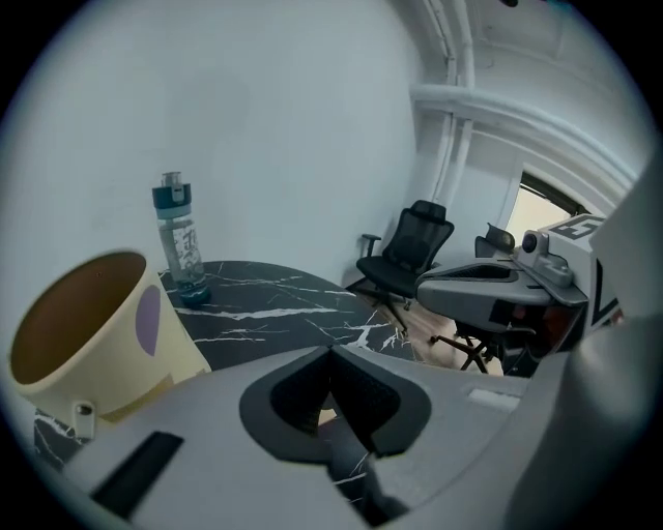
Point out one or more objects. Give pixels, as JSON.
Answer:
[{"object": "container", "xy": [92, 331]}]

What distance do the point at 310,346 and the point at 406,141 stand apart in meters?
1.70

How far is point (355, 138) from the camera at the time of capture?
2.456 ft

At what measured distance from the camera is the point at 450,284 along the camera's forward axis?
0.317ft

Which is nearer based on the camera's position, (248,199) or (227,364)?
(227,364)

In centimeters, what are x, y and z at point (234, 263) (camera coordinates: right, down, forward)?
(-29.6, -0.6, 44.1)

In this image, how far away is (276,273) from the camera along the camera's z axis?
437mm

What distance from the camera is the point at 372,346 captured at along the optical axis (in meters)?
0.28

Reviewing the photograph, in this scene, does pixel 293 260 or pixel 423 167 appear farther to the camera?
pixel 423 167

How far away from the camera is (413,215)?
1371 mm

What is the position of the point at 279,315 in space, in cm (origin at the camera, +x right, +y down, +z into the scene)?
(-10.6, 10.4, 30.9)

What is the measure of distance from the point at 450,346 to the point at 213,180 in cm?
188.2

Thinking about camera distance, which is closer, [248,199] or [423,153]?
[248,199]

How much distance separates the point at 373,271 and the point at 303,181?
0.77m

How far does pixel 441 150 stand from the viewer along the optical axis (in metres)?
1.10

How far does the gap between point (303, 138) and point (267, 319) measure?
713 millimetres

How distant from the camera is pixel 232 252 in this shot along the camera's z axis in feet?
1.92

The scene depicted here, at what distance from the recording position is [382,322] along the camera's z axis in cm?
33.7
